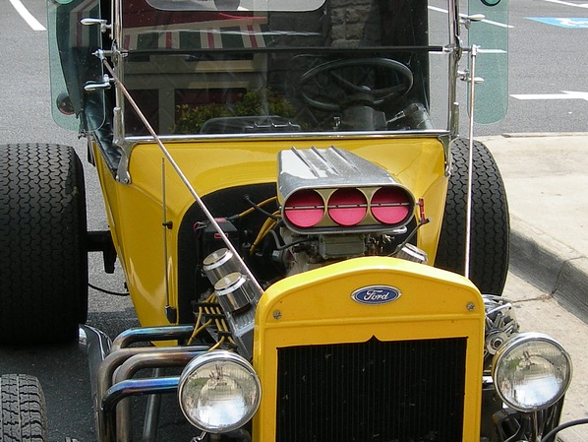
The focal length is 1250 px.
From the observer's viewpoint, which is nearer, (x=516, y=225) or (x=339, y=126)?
(x=339, y=126)

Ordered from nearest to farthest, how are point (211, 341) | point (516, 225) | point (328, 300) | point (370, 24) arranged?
point (328, 300), point (211, 341), point (370, 24), point (516, 225)

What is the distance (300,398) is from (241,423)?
21 centimetres

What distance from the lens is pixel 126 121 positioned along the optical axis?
15.0 ft

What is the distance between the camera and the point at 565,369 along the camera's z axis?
3.53m

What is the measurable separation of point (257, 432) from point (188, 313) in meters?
1.00

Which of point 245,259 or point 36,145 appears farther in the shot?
point 36,145

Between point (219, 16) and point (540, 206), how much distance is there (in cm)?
326

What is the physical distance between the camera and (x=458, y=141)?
17.2ft

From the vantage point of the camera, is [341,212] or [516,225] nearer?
[341,212]

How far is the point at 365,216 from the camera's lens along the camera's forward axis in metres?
3.78

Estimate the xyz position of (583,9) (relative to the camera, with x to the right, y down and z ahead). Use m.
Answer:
(4.54, -3.32, 19.85)

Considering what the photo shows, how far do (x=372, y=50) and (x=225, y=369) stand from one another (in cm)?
192

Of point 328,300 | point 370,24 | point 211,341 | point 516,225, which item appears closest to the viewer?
point 328,300

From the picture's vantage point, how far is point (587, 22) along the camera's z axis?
58.9 ft

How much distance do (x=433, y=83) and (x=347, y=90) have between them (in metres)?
0.34

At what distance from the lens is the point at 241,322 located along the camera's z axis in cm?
373

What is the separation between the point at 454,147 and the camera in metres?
5.26

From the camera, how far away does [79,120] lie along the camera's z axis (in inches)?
215

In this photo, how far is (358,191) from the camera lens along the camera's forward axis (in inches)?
149

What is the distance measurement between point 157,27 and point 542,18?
572 inches

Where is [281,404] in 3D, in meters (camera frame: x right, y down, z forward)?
(-0.03, 0.51, 3.45)

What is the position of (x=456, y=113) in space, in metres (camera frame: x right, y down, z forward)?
(0.63, -0.41, 4.86)
